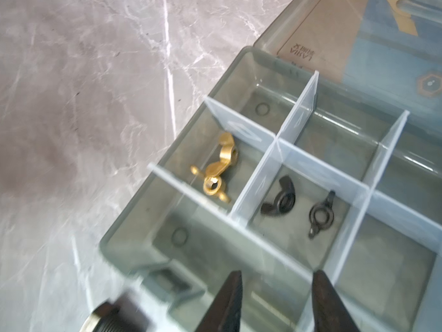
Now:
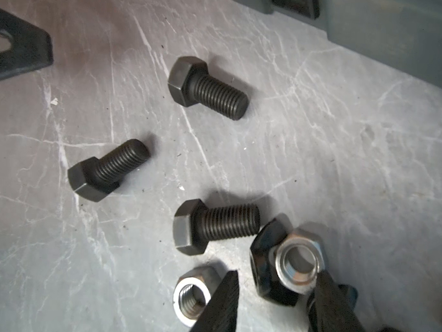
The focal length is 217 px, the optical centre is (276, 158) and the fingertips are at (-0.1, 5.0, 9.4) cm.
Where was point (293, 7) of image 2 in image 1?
[164, 290]
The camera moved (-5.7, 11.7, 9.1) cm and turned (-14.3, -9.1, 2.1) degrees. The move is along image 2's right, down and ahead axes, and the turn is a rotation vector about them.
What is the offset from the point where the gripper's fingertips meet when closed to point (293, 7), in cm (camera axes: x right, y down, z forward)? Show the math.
Match in image 1: (164, 290)
Lens distortion: small, but non-square pixels can throw off triangulation
Depth by eye ≈ 10.7 cm
Right of the camera ≈ 0.8 cm
Down from the camera ≈ -7.0 cm
From the fingertips = (right, down, depth) - fingertips = (0.8, -7.0, 10.7) - (-0.1, 5.0, 9.4) = (0.9, -12.0, 1.3) cm
Between the fingers? no
